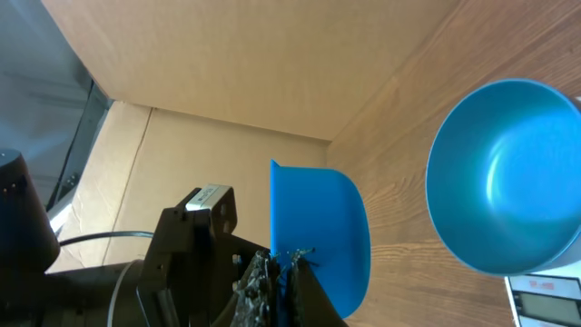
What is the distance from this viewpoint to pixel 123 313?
0.146 meters

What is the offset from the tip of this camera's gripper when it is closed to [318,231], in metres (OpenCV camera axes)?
(0.012, -0.008, 0.019)

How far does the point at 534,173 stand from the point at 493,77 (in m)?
0.165

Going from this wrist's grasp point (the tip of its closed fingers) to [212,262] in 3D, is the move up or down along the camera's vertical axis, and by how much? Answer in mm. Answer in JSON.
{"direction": "down", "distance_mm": 24}

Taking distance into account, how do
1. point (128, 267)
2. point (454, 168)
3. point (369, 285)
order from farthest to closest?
point (369, 285), point (454, 168), point (128, 267)

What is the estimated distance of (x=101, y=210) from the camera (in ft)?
2.517

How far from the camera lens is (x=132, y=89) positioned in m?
0.759

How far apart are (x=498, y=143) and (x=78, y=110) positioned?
11.198 ft

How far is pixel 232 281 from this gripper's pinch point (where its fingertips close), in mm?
94

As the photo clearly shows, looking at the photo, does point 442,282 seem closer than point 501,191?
No

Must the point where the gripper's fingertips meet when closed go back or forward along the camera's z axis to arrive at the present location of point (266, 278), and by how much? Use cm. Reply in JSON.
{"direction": "back", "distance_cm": 2.2}

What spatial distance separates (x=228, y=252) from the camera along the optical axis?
0.604 feet

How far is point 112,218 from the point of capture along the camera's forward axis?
77.1 centimetres

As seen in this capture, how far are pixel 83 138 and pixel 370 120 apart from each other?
3.078 metres

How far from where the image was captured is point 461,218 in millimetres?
319

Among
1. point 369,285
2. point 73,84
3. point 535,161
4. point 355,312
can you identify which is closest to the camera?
point 535,161

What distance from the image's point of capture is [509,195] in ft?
0.976

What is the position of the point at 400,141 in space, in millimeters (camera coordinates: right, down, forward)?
(225, -41, 584)

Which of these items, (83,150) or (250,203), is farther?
(83,150)

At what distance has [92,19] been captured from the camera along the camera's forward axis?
0.560m

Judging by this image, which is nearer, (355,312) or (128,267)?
(128,267)

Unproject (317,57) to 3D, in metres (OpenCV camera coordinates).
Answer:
(0.062, -0.218, 0.615)

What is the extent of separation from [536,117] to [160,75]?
0.710 metres

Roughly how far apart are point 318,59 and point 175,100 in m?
0.410

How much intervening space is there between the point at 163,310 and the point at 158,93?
74.3cm

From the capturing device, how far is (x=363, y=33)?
0.545 m

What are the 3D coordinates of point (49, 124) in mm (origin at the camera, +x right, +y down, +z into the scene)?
(-2221, -344, 2716)
